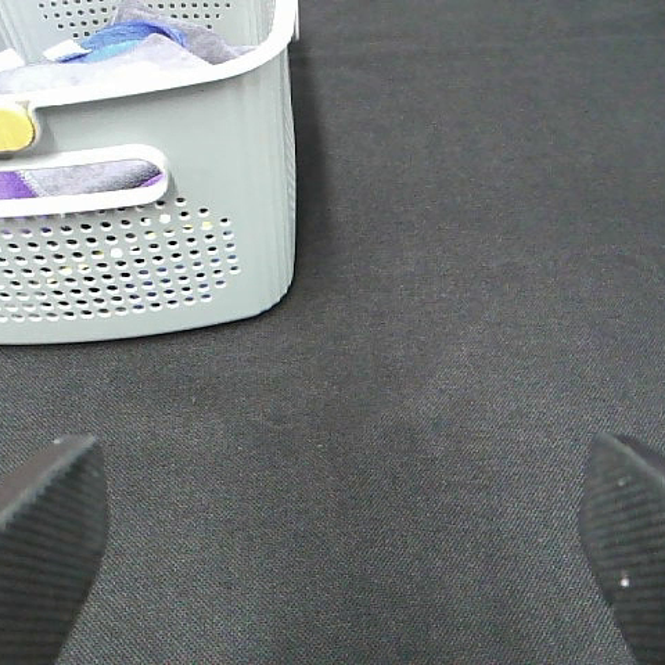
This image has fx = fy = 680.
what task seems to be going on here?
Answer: probably handling laundry or cloths
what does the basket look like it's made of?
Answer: it seems to be made of plastic.
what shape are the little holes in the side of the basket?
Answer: small and round
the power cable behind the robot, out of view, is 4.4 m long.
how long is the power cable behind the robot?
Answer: the power cable is 4.4 m long.
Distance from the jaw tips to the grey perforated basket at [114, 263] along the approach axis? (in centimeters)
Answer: roughly 25.1 centimetres
